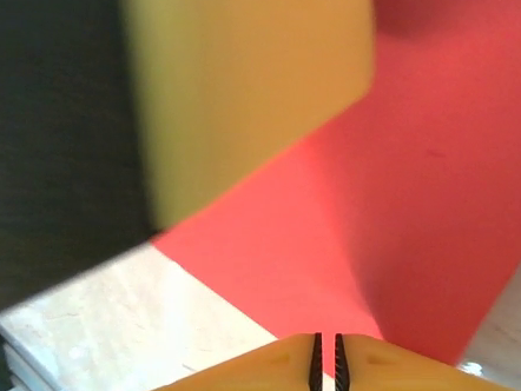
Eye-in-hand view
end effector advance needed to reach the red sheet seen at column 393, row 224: 1.1 centimetres.
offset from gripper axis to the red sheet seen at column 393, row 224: Right: 1.3 centimetres, up: 2.5 centimetres.
